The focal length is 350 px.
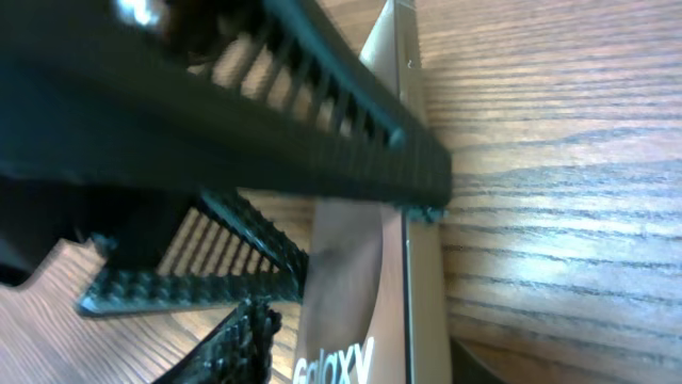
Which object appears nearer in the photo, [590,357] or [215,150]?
[215,150]

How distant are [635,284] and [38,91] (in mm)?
148

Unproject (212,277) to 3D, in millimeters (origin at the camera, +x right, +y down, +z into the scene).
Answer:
(-44, 31, 120)

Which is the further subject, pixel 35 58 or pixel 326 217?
pixel 326 217

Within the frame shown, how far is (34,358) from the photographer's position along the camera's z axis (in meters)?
0.27

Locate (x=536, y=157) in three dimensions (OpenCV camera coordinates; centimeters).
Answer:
(7.8, -1.3, 13.5)

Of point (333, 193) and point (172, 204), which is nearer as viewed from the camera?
point (333, 193)

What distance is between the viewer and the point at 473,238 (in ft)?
0.45

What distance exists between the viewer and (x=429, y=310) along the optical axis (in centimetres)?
7.4

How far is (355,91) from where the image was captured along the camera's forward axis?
7.2 cm

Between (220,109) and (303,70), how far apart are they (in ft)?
0.10

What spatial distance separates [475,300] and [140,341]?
0.20 meters

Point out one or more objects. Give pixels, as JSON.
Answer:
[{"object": "phone", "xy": [367, 288]}]

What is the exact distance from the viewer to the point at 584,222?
0.12 m

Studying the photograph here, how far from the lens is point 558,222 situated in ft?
0.40

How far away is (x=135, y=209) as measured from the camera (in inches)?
4.81

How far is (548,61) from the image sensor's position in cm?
14.7

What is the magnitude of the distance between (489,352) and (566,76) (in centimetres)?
11.3
